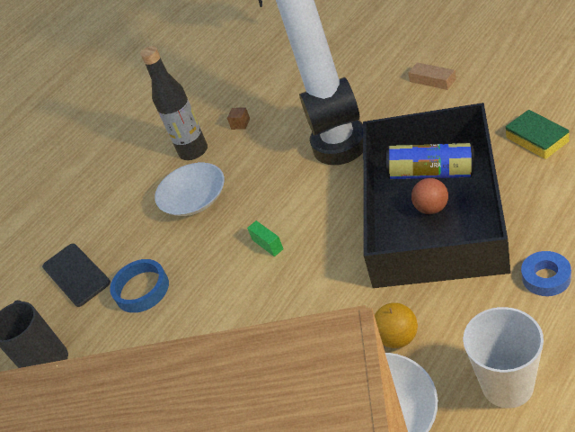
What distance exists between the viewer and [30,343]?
113.3 cm

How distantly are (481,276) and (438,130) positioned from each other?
29.9 cm

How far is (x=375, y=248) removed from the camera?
120.1cm

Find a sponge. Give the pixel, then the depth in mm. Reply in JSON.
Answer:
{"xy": [537, 134], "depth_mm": 1250}

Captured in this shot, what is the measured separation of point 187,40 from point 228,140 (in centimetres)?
41.3

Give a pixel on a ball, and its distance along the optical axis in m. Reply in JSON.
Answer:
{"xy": [429, 196], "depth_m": 1.182}

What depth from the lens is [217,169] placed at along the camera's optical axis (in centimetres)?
138.8

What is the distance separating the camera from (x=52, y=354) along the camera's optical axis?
1.174 metres

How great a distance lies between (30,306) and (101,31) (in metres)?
0.979

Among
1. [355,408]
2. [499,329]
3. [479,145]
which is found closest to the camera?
[355,408]

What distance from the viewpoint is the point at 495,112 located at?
1352mm

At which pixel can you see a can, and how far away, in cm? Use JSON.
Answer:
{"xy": [429, 161], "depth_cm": 118.9}

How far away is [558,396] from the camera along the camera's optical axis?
3.156 ft

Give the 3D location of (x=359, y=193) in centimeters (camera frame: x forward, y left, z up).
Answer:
(129.7, -12.2, 3.7)

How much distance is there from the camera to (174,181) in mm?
1415

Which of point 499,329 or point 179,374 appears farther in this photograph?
point 499,329

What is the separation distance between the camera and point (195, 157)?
147.3 centimetres

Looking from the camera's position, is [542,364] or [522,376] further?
[542,364]

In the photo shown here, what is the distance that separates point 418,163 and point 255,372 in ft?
2.367

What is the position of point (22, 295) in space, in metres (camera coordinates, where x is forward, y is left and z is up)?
(1.335, 0.458, -0.138)
